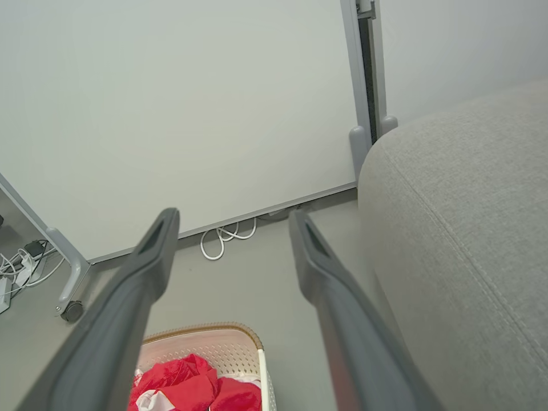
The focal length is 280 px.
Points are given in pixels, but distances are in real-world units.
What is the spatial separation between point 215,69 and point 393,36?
395 mm

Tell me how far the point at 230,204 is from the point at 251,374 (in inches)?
18.16

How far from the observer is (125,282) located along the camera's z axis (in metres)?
0.07

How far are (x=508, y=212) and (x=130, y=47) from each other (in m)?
0.69

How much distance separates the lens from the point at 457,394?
25.8cm

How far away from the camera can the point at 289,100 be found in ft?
2.21

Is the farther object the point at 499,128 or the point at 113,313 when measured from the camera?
the point at 499,128

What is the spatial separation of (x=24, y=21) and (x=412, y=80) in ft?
2.86

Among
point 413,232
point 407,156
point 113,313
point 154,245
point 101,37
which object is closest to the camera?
point 113,313

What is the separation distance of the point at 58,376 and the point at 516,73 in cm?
96.2

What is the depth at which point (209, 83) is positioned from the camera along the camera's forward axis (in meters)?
0.62

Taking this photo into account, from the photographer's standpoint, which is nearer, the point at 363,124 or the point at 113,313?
the point at 113,313

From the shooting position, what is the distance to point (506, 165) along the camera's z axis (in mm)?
304

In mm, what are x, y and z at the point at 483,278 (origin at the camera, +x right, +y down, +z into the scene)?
(170, 60, 245)

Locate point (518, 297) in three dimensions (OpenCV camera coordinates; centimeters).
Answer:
(17.9, 6.7, 22.0)

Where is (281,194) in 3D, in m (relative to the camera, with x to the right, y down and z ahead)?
(0.020, -0.033, 0.827)

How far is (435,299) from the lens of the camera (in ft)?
0.94

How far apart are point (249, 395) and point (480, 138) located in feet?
1.57

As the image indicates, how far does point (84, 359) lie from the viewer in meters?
0.05

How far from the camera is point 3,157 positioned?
64.6cm

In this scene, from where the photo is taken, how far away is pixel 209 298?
732mm

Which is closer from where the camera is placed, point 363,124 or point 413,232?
point 413,232

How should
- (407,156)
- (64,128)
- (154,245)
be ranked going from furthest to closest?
(64,128) > (407,156) > (154,245)
